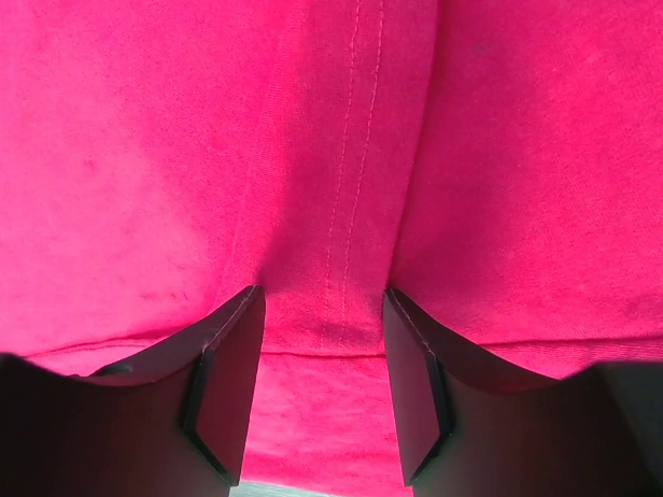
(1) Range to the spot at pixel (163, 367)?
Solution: about 7.7cm
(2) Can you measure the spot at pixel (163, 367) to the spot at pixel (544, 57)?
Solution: about 10.6cm
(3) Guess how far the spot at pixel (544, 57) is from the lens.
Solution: about 9.7cm
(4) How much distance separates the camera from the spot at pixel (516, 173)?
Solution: about 11.3cm
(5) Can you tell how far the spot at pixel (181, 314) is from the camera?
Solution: about 20.7cm
